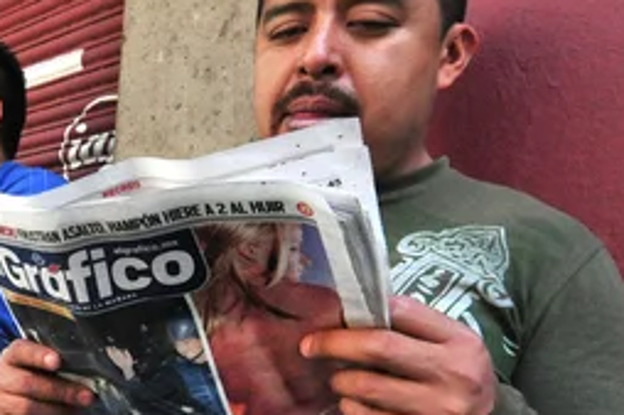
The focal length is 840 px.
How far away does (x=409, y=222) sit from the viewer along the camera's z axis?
3.70ft

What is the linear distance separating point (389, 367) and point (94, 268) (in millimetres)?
322

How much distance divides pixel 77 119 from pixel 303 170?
1.82m

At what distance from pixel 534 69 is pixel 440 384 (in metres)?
0.82

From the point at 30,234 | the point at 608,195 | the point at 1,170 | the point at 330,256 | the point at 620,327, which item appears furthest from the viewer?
the point at 1,170

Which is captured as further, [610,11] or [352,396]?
[610,11]

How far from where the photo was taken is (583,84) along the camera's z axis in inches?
52.9

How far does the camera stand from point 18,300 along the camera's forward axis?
96 cm

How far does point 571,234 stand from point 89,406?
632 millimetres

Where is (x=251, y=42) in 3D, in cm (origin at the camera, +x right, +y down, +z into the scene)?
(-13, -34, 182)

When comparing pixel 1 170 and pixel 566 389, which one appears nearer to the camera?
pixel 566 389

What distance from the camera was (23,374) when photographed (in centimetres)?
100

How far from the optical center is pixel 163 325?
849 mm

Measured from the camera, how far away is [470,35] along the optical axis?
1.26 metres

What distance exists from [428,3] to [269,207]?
58cm

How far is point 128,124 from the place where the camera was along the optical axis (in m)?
2.10

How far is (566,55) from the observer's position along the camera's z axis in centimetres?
137

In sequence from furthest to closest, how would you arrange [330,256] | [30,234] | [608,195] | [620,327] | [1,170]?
[1,170], [608,195], [620,327], [30,234], [330,256]

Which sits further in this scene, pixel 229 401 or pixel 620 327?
pixel 620 327

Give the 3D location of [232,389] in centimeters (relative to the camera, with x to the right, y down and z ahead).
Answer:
(-8, 19, 84)

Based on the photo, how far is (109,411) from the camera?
99cm

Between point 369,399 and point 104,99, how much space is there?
5.95 ft

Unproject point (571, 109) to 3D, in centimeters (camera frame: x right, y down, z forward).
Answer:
(37, -14, 135)
